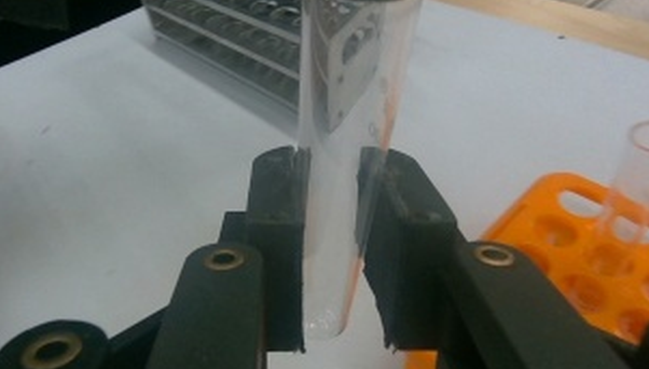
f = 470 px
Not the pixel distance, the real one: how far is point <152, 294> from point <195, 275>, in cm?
It's about 21.0 centimetres.
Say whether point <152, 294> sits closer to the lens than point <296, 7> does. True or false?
true
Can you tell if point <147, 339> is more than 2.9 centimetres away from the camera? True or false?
true
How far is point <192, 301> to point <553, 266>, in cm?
They're about 17.3 centimetres apart.
